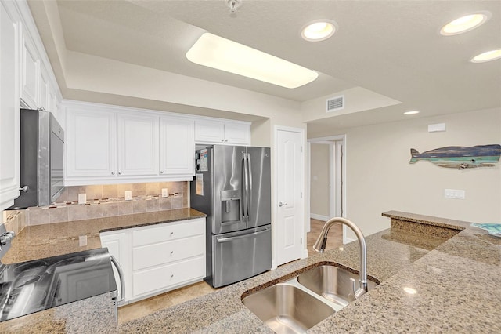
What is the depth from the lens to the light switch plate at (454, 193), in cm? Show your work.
Edge pixels: (443, 193), (465, 194)
True span across the view ≈ 28.1 cm
Span in pixels = √((465 − 443)² + (194 − 193)²) = 22 px
Focal length ≈ 240 px
Distance from the camera = focal length × true span ÷ span in pixels = 240 × 28.1 ÷ 22 = 306.5 cm
